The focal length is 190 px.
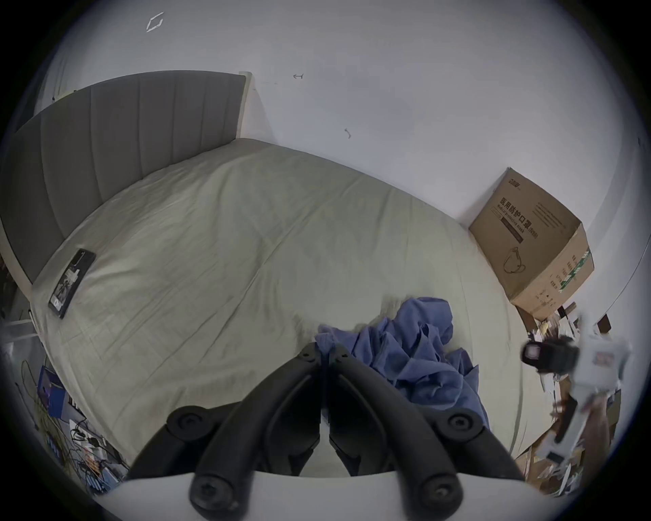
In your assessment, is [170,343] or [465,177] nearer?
[170,343]

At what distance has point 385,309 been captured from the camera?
342 mm

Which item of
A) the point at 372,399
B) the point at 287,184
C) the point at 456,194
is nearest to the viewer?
the point at 372,399

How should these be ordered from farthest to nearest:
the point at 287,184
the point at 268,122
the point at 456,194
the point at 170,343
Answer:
the point at 456,194, the point at 268,122, the point at 287,184, the point at 170,343

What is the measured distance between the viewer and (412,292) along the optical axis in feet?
1.30

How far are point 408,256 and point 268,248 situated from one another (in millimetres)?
361

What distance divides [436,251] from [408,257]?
0.17m

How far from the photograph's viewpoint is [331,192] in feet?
2.02

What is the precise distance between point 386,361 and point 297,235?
0.979 feet

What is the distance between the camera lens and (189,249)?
29.4 cm

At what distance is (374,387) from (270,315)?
0.750 feet

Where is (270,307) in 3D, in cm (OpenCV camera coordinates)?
(-8.3, 6.9, 27.6)

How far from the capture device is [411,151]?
825 millimetres

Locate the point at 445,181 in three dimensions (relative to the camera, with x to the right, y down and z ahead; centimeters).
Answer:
(66.6, -44.6, 88.3)

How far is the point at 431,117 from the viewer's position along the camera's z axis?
0.68 meters

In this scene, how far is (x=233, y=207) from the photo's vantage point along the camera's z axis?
1.340ft

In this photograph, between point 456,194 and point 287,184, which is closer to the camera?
point 287,184

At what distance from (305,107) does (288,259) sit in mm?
872

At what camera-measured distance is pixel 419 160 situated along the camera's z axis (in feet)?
2.78

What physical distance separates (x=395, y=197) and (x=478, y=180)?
59.0 centimetres

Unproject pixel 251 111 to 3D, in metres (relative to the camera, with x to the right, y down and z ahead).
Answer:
(-0.402, -0.814, 0.786)

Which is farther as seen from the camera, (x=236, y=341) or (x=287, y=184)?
(x=287, y=184)

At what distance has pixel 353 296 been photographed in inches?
13.42
